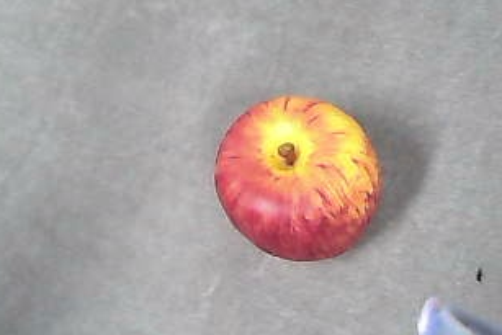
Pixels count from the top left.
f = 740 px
Prompt: What width must the gripper clear to close on the apple at <298, 164>? (Unit: meters)
Response: 0.071m.

Prompt: The apple at <298, 164> is how far from the camera? (Unit: meters)
Response: 0.309m.

